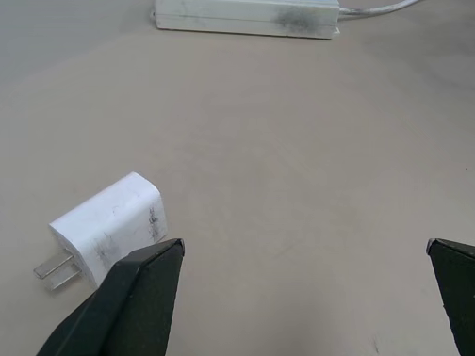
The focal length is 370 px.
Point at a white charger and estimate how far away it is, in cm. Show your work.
Position in the image: (109, 226)
Opposite edges: (41, 279), (159, 192)
Size in pixels = sqrt((159 - 41)^2 + (279 - 192)^2) = 147 px
Actual size: about 6.2 cm
Depth = focal length * actual size / size in pixels = 370 * 6.2 / 147 = 15.6 cm
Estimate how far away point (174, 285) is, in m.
0.10
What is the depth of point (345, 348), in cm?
16.0
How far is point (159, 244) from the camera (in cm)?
9.7
